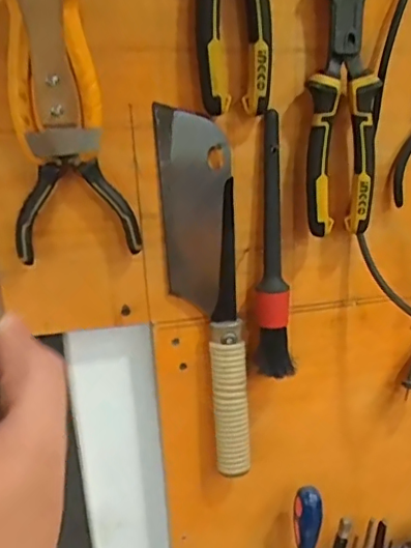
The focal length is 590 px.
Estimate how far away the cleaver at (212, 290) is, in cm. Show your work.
Endpoints: (189, 112), (221, 473)
Actual size ≈ 31.9 cm
Apparent size = √((221 - 189)² + (473 - 112)²) = 362 px
Depth = focal length · actual size / apparent size = 590 · 31.9 / 362 = 52.0 cm
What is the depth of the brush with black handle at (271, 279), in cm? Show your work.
Endpoints: (265, 111), (282, 379)
Actual size ≈ 23.1 cm
Apparent size = √((282 - 265)² + (379 - 111)²) = 269 px
Depth = focal length · actual size / apparent size = 590 · 23.1 / 269 = 50.7 cm
